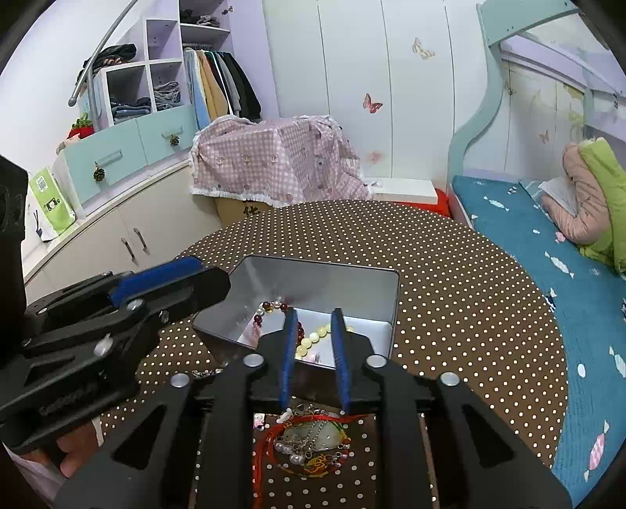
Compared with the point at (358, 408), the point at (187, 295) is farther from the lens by 27 mm.
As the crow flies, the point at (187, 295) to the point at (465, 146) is 1616 mm.
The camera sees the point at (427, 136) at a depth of 1245 mm.
